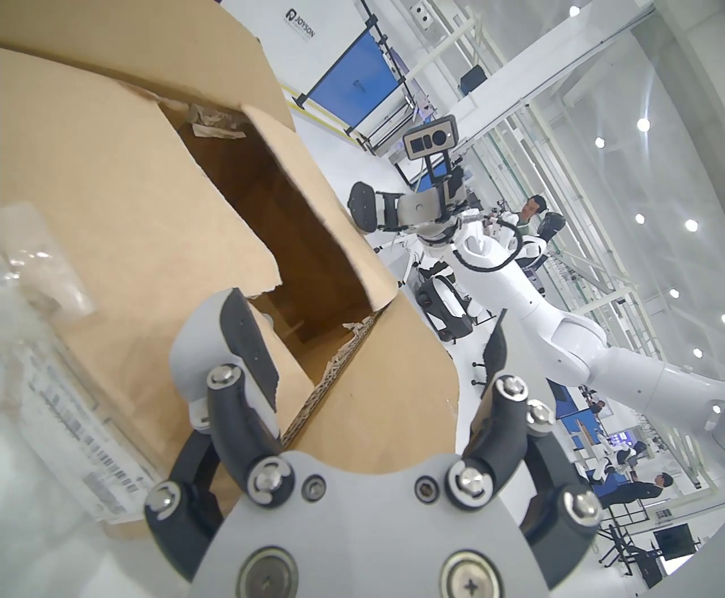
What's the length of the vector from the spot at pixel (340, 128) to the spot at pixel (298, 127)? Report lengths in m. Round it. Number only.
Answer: 1.47
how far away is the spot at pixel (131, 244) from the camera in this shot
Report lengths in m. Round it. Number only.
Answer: 0.12
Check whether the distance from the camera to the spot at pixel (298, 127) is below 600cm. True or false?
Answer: true
